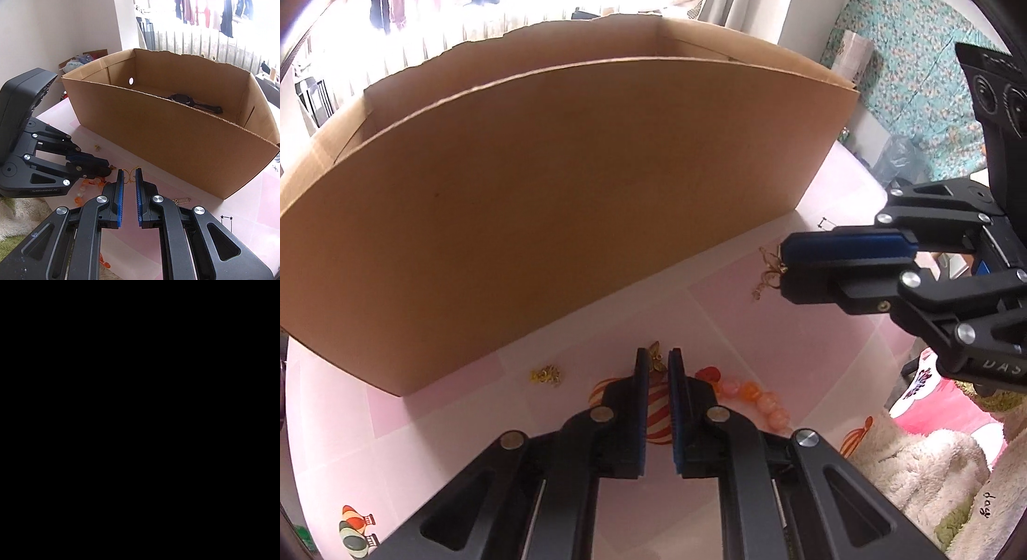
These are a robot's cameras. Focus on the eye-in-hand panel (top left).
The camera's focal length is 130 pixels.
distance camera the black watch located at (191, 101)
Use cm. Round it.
26 cm

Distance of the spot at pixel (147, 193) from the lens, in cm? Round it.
9 cm

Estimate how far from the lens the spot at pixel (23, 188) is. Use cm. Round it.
7 cm

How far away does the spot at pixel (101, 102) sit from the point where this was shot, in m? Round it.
0.15 m

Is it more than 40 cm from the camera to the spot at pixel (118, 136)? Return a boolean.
False

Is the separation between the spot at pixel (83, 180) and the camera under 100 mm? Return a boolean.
False

